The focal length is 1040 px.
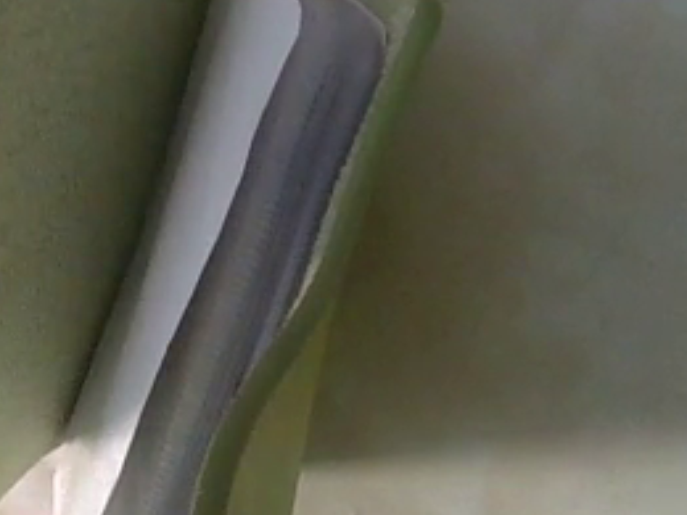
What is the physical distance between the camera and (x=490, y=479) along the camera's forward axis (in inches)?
5.84

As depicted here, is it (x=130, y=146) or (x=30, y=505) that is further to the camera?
(x=30, y=505)

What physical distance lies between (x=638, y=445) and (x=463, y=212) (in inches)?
1.52

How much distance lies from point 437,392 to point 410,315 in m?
0.012

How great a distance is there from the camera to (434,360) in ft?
0.506

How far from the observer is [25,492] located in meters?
0.221

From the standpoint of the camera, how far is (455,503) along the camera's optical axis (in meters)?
0.152

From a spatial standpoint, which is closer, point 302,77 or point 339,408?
point 302,77

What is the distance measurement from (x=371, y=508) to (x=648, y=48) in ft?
0.252

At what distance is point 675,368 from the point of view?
0.132m

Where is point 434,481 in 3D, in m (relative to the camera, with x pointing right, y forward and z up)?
(0.013, 0.154, -0.032)

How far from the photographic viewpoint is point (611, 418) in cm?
13.7

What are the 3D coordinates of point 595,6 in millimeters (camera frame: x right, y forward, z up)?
(32, 139, 32)

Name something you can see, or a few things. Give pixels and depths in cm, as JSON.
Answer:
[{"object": "card holder", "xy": [35, 215], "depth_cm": 13.7}]

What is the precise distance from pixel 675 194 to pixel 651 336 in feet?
0.058

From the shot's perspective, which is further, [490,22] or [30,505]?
[30,505]

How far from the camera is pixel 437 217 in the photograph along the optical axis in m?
0.154

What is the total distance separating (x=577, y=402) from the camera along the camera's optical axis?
141mm
